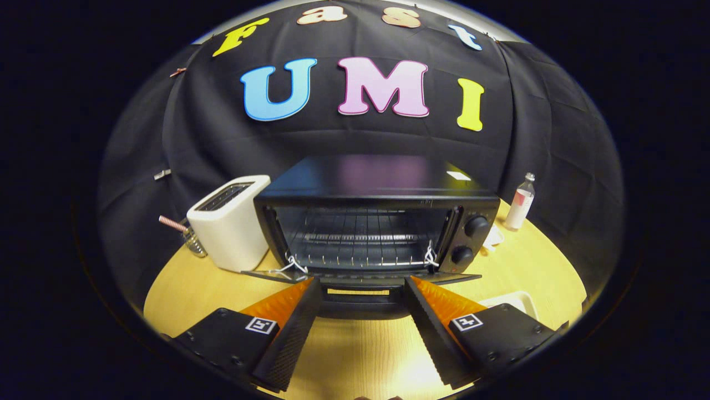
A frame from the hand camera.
Seen from the camera, of point <360, 206> and the black toaster oven located at <383, 183> the further one is the black toaster oven located at <383, 183>.
Seen from the camera, the white slot toaster located at <231, 222> lies at a depth of 9.9 in.
Point <207, 243> sits 9.8 in from the camera.
